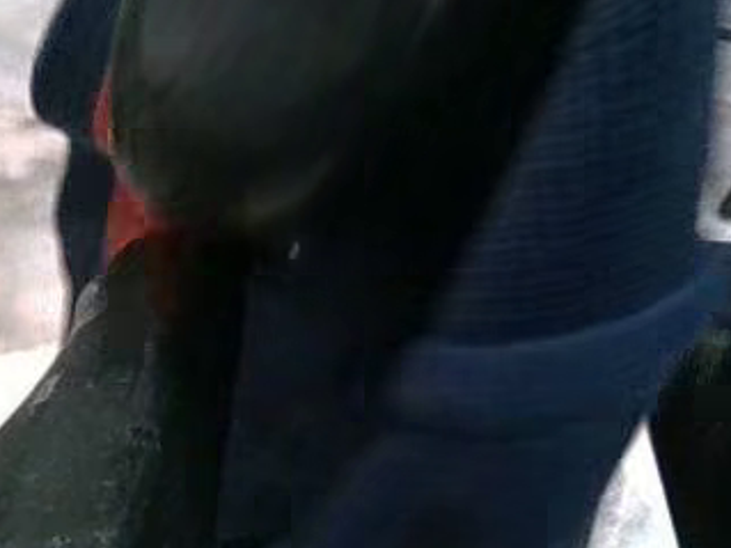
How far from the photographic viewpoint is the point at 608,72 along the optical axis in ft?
0.20

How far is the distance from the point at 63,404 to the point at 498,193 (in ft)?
0.11

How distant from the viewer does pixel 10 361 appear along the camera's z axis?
896 mm

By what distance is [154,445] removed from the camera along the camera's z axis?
0.210 ft

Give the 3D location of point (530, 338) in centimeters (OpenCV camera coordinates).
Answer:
(1.2, 0.5, 6.7)

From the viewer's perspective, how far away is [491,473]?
7.3 cm

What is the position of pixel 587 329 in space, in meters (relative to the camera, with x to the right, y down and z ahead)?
(0.016, 0.004, 0.067)

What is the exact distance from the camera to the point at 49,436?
2.50 inches

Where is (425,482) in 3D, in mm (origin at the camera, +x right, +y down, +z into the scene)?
(5, 17, 75)

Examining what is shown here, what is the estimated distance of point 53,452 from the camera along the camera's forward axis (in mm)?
62

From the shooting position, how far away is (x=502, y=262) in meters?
0.07

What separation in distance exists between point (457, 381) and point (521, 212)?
0.01 metres

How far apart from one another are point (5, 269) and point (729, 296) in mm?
961

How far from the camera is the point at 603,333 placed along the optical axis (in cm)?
6.7

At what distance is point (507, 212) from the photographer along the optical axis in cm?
6.5
